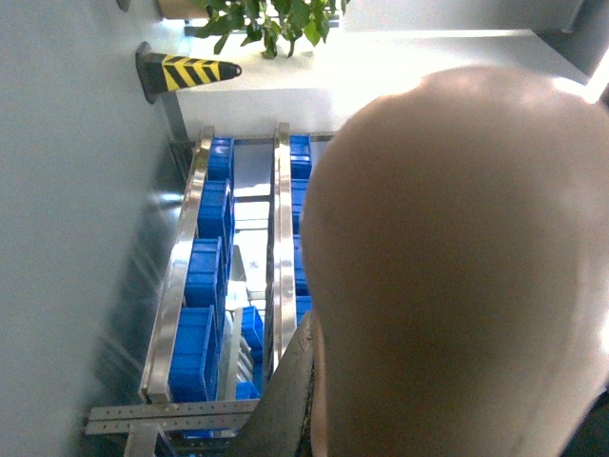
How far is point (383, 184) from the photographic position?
0.06m

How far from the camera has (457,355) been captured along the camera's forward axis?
5.5 centimetres

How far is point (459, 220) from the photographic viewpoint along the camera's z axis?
2.05 inches

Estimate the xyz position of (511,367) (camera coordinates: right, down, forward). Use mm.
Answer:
(27, 18, 54)

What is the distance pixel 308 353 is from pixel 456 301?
0.04m

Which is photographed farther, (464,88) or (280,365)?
(280,365)

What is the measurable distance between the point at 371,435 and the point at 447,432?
1.2 centimetres

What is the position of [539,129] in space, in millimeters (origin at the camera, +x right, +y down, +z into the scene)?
(31, -15, 53)

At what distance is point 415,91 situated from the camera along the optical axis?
0.06 meters

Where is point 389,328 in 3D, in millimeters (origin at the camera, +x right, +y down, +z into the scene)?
(11, 14, 58)

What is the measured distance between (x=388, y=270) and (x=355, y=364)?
0.058 ft

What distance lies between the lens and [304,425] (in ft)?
0.24

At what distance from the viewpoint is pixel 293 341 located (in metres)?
0.10

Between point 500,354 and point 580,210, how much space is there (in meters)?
0.02

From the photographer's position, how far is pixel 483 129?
5.4 cm

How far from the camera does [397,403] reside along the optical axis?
5.9cm

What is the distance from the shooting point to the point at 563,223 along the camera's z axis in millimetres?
50

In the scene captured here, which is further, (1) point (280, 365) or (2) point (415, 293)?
(1) point (280, 365)

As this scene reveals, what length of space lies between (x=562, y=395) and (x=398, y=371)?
0.077 ft
